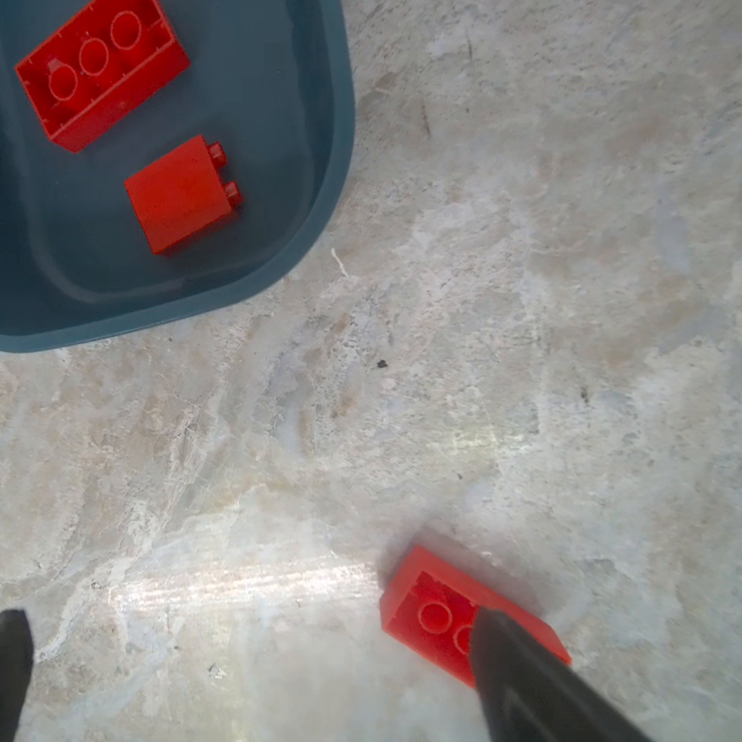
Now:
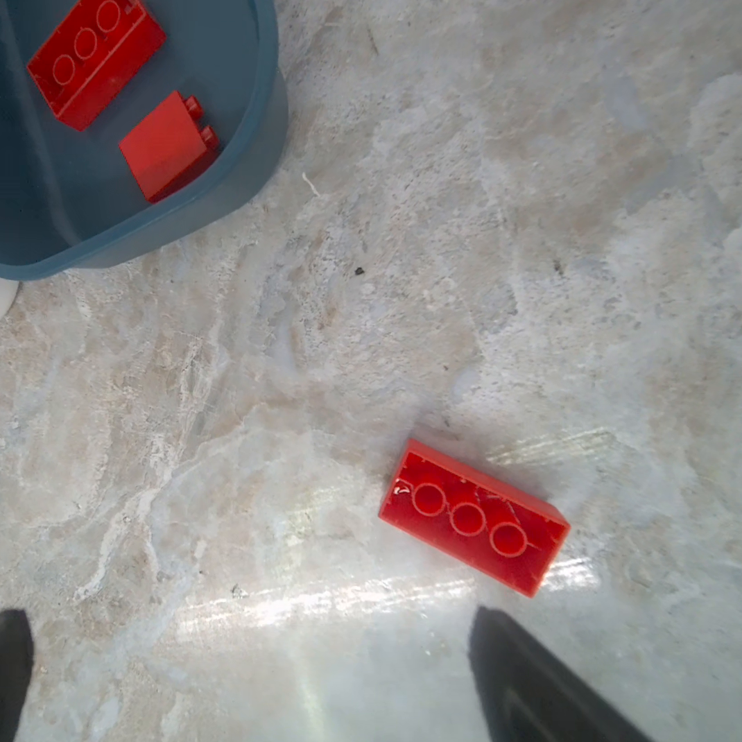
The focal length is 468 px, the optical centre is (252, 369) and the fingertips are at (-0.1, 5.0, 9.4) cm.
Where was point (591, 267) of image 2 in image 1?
[616, 400]
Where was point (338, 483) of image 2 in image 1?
[335, 576]
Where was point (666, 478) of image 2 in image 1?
[654, 608]
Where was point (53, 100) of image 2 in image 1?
[46, 116]
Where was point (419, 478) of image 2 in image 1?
[427, 595]
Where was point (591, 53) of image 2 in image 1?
[649, 184]
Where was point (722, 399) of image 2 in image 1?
[717, 543]
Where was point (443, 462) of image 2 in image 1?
[451, 581]
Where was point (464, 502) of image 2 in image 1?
[468, 624]
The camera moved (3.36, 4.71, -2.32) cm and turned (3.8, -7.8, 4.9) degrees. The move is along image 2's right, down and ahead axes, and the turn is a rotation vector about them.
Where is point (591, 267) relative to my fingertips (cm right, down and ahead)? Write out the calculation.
Same point in image 1: (616, 400)
Lens distortion: small
Corrected for the turn = (616, 400) rotated by (-3.8, 7.8, -4.9) degrees = (736, 399)
Shift in x = 736 − 591 = 145 px
Pixels from centre = 736 − 252 = 484 px
Depth = (focal length × move right − pixels from centre × move ahead) / shift = (468 × 3.36 − 484 × (-2.32)) / 145 = (1572.48 − (-1122.88)) / 145 = 2695.36 / 145 = 18.6 cm
Right of the camera ≈ 13.6 cm
Down from the camera ≈ -3.8 cm
From the fingertips = (right, down, depth) − fingertips = (13.6, -3.8, 18.6) − (-0.1, 5.0, 9.4) = (13.7, -8.8, 9.2) cm
If I closed now, would that point be between the fingertips? no
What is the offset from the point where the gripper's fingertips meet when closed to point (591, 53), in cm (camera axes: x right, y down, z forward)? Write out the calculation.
Same point in image 1: (649, 184)
Lens distortion: small
Corrected for the turn = (649, 184) rotated by (-3.8, 7.8, -4.9) degrees = (740, 157)
Shift in x = 740 − 591 = 149 px
Pixels from centre = 740 − 252 = 488 px
Depth = (focal length × move right − pixels from centre × move ahead) / shift = (468 × 3.36 − 488 × (-2.32)) / 149 = (1572.48 − (-1132.16)) / 149 = 2704.64 / 149 = 18.2 cm
Right of the camera ≈ 13.3 cm
Down from the camera ≈ -11.6 cm
From the fingertips = (right, down, depth) − fingertips = (13.3, -11.6, 18.2) − (-0.1, 5.0, 9.4) = (13.4, -16.6, 8.8) cm
If I closed now, would that point be between the fingertips? no
